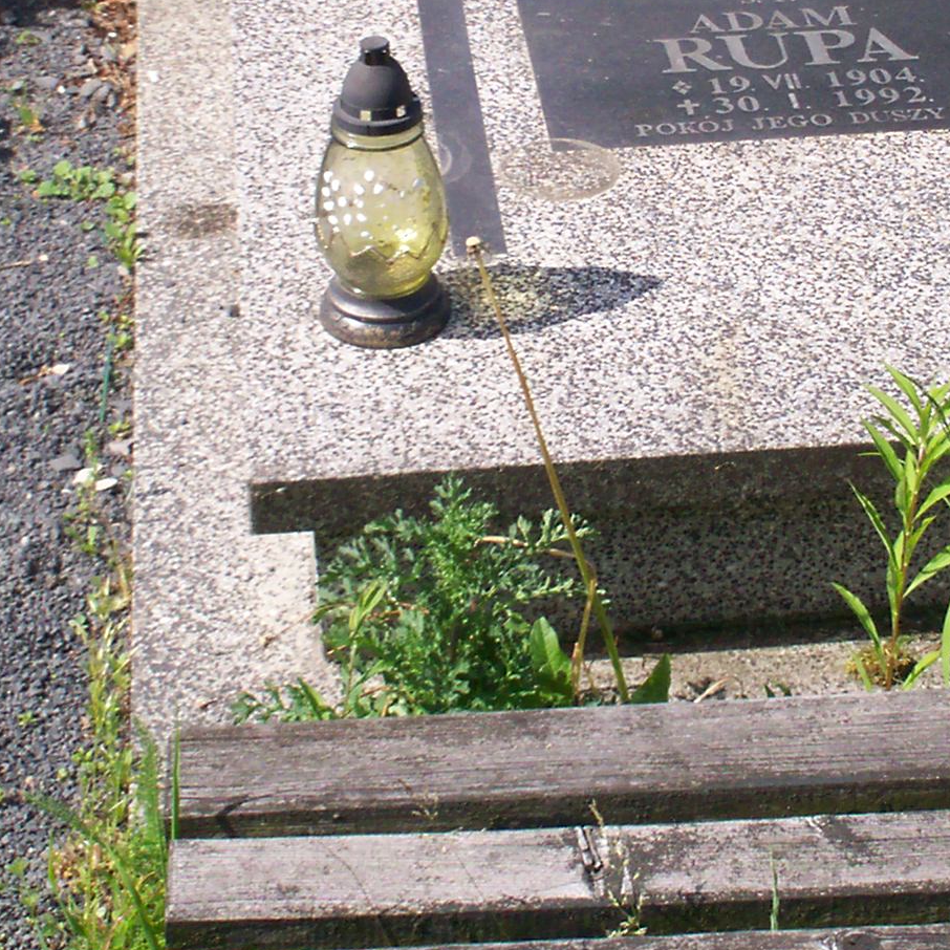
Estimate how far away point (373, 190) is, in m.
2.16
